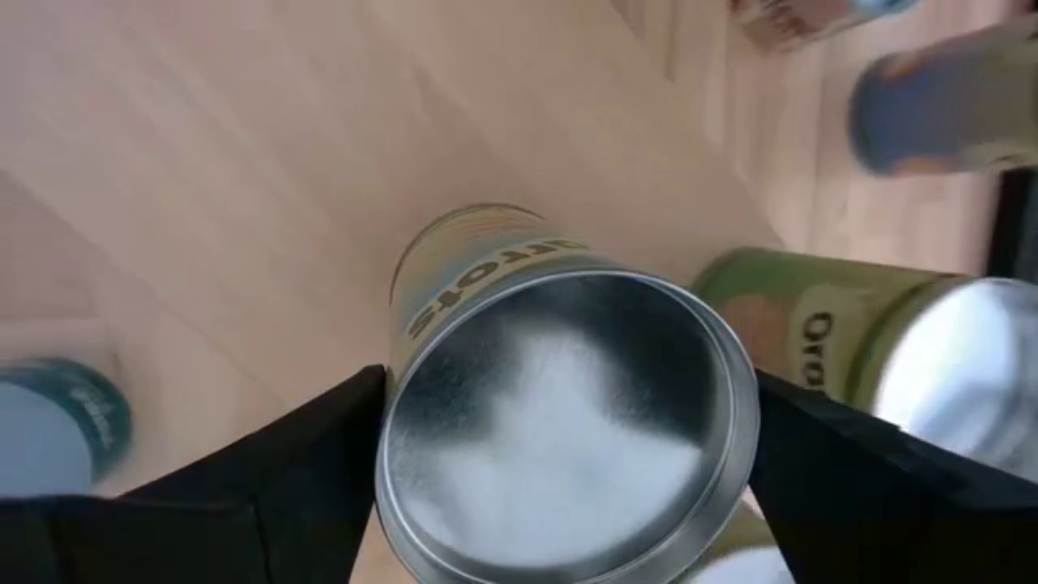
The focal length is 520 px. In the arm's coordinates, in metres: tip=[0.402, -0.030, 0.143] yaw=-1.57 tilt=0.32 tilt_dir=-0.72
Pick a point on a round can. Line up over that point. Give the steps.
Round can: pixel (67, 427)
Where the gripper would land: (567, 383)
Offset right in the image: about -0.159 m
Offset up in the image: about -0.042 m
Image right, in the arm's axes = (cos(yaw), sin(yaw)) = (cos(-1.57), sin(-1.57)) = (0.001, -1.000)
Image up, in the arm's axes = (-sin(yaw), cos(yaw)) = (1.000, 0.001)
Move = offset right * image right + offset up * image up = -0.159 * (0.001, -1.000) + (-0.042) * (1.000, 0.001) = (-0.042, 0.159) m
New position = tip + move = (0.402, -0.030) + (-0.042, 0.159) = (0.360, 0.129) m
Distance to move = sqrt((-0.042)^2 + 0.159^2) = 0.164 m
Lined up before moving (within 0.02 m)? 0.164 >= 0.02, so no
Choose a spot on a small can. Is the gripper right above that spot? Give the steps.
Small can: pixel (905, 339)
Where the gripper would land: (567, 383)
Offset right in the image: about 0.097 m
Offset up in the image: about 0.003 m
Image right, in the arm's axes = (cos(yaw), sin(yaw)) = (cos(-1.57), sin(-1.57)) = (0.001, -1.000)
Image up, in the arm's axes = (-sin(yaw), cos(yaw)) = (1.000, 0.001)
Move = offset right * image right + offset up * image up = 0.097 * (0.001, -1.000) + 0.003 * (1.000, 0.001) = (0.003, -0.097) m
New position = tip + move = (0.402, -0.030) + (0.003, -0.097) = (0.405, -0.127) m
Distance to move = sqrt(0.003^2 + (-0.097)^2) = 0.097 m
Lined up (within 0.02 m)? 0.097 >= 0.02, so no
